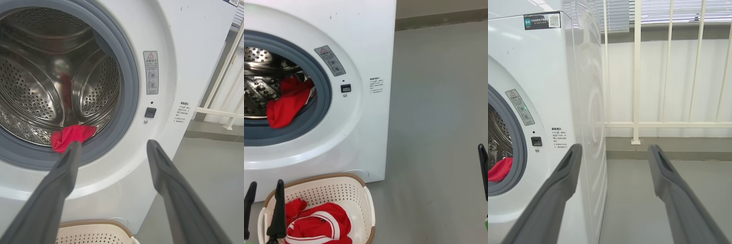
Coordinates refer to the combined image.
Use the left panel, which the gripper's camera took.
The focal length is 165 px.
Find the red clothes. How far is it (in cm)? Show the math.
Location: (72, 135)
Edges: (51, 145), (90, 125)
Span in pixels = √((90 - 51)² + (145 - 125)²) = 44 px
Physical span ≈ 10.3 cm
Depth = focal length × physical span / span in pixels = 165 × 10.3 / 44 = 38.6 cm
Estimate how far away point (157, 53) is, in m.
0.300
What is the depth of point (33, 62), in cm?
57.8
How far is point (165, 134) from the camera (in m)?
0.373
